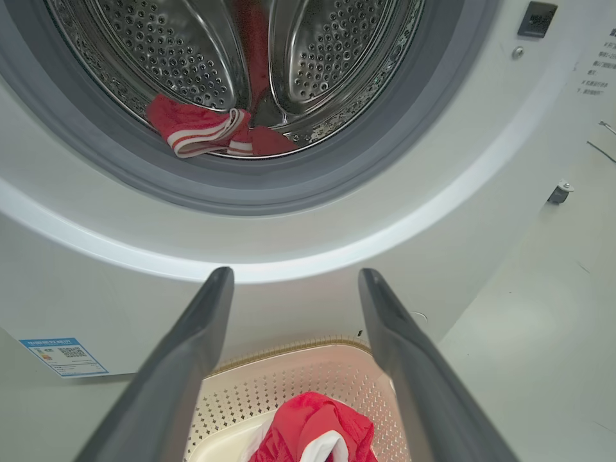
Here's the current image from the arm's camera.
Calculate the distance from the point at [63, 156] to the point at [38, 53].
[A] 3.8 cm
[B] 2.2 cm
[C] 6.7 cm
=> [C]
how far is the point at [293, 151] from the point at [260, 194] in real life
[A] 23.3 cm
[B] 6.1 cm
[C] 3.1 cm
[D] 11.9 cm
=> [B]
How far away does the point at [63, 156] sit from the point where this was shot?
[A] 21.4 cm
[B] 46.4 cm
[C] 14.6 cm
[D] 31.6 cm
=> [A]
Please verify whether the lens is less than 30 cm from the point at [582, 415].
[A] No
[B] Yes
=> [A]
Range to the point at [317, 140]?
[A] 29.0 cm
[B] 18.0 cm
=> [A]
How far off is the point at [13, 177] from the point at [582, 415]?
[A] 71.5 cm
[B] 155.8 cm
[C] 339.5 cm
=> [A]
